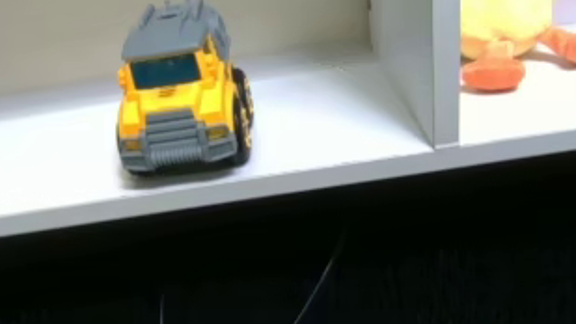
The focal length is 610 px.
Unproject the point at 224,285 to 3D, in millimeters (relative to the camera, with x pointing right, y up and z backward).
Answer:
(-40, -78, -375)

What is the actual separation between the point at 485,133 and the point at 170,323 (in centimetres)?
20.5

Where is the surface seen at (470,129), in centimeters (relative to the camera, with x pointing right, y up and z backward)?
(9.2, 1.6, -30.9)

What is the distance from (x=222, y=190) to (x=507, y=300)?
6.63 inches

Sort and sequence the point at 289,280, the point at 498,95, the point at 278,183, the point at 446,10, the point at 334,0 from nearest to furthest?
1. the point at 446,10
2. the point at 278,183
3. the point at 498,95
4. the point at 289,280
5. the point at 334,0

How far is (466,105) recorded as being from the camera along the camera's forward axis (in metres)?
0.331

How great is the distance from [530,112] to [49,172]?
10.23 inches

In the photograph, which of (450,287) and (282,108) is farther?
(282,108)

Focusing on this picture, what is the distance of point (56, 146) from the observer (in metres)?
0.367

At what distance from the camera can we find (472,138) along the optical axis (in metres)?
0.302

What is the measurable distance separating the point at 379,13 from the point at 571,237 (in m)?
0.184

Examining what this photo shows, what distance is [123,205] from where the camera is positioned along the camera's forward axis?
30.2 cm

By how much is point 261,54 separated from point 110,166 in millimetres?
180

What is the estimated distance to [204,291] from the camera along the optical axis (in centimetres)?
37.2

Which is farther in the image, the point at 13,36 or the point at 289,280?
the point at 13,36

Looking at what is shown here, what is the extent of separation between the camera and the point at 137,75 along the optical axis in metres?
0.287

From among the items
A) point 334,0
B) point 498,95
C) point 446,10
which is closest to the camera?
point 446,10

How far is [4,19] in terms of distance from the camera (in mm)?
452

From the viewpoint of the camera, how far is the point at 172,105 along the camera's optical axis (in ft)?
0.926

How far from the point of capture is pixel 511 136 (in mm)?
298

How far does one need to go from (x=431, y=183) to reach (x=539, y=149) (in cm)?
14.5

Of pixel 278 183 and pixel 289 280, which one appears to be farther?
pixel 289 280

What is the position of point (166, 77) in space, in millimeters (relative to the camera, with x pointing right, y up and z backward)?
(-57, 39, -289)
